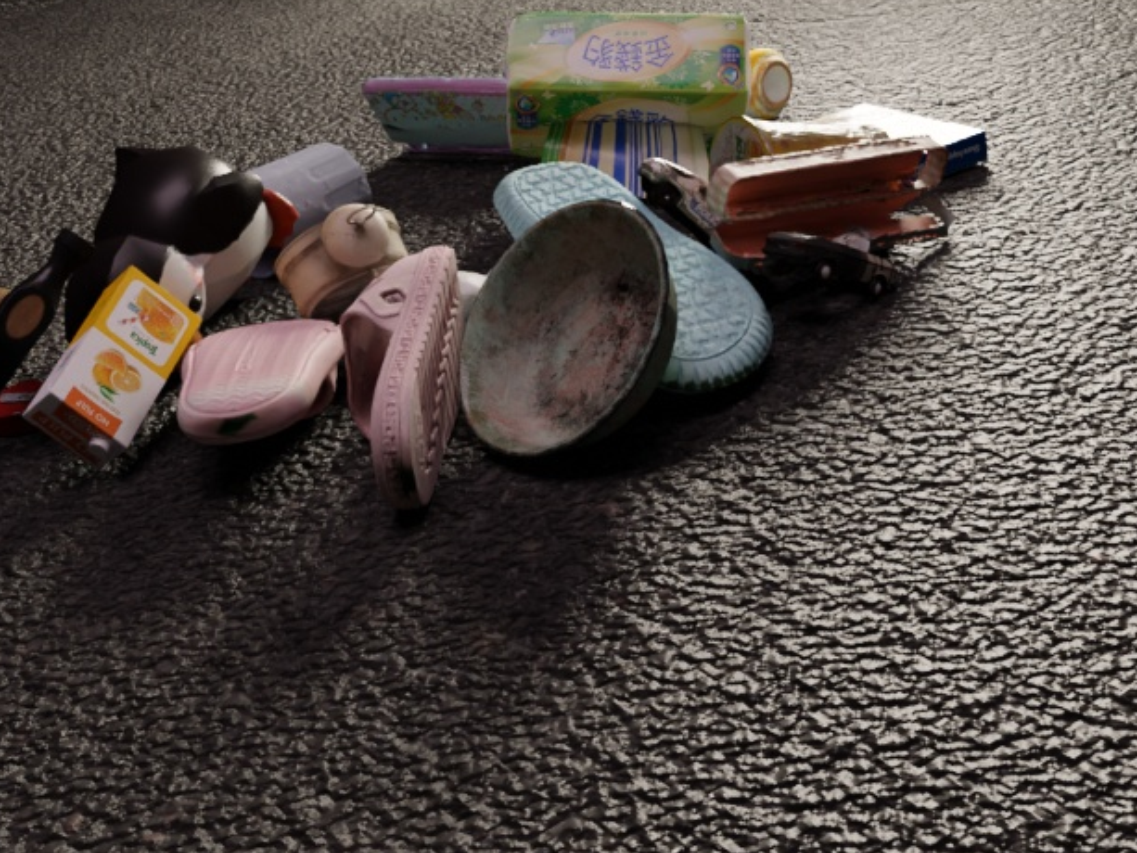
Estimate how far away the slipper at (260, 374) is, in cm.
106.5
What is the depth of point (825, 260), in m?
1.040
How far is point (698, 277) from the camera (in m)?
1.040
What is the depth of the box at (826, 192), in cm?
110.2
